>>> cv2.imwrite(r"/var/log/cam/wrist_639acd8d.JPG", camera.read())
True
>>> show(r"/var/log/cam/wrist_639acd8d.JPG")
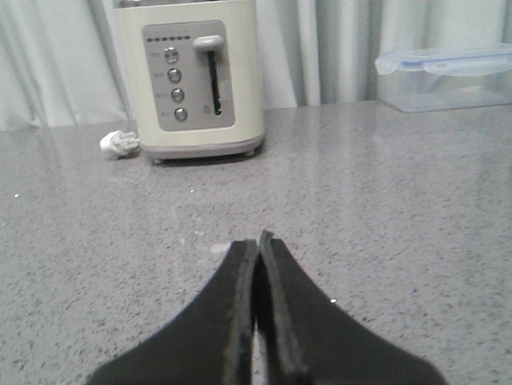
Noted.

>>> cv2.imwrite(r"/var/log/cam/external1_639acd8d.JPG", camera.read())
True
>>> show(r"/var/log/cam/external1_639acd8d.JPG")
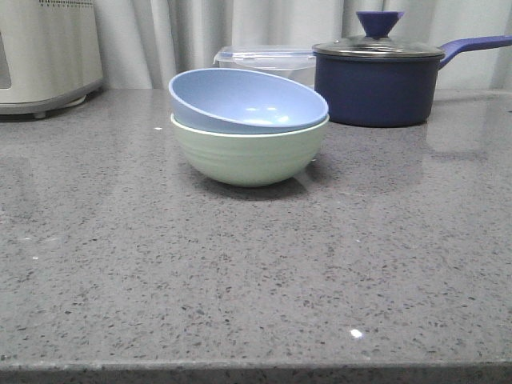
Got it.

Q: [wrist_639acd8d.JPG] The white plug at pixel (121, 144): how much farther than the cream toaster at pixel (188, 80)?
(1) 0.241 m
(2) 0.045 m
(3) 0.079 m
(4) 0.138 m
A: (3)
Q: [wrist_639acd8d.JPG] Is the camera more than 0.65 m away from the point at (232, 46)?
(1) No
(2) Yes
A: (1)
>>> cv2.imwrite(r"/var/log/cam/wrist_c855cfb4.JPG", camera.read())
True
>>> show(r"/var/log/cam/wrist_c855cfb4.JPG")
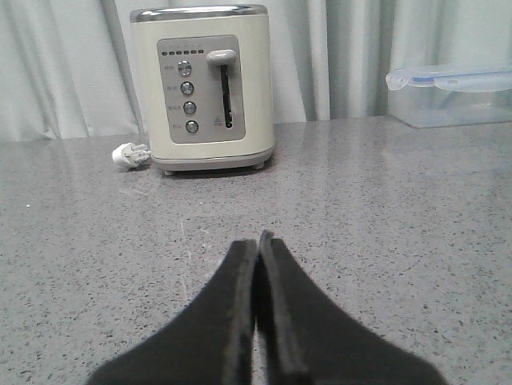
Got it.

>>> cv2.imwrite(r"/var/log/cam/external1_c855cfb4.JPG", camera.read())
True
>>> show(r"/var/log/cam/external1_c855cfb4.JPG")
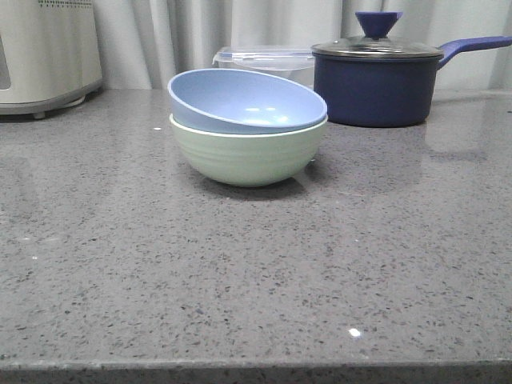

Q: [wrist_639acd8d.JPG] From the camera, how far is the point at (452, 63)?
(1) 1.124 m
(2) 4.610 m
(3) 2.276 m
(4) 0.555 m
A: (4)
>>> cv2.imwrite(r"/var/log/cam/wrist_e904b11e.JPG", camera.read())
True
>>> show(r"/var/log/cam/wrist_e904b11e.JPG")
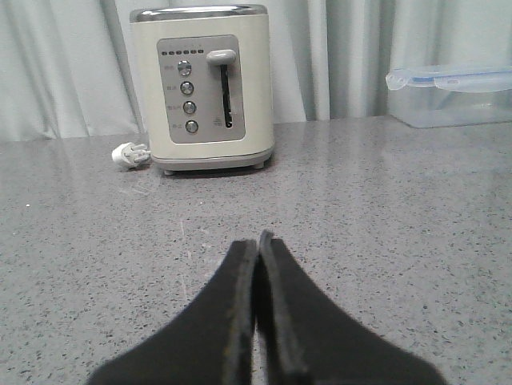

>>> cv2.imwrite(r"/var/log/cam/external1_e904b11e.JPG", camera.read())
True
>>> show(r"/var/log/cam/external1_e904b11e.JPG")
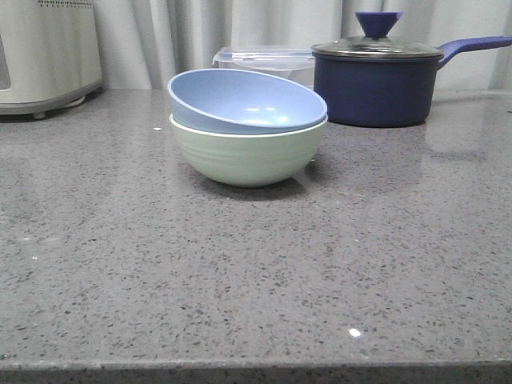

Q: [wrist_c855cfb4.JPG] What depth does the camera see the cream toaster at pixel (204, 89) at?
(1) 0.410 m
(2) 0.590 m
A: (1)
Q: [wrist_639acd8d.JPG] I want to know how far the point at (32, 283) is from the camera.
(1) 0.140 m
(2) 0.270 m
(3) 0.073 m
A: (2)
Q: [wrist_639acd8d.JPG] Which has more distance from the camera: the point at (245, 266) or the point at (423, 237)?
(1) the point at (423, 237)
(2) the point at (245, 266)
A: (1)
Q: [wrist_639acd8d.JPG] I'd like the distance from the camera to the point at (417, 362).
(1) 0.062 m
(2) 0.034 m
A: (1)
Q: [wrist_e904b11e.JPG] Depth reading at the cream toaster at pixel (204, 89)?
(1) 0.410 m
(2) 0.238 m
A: (1)
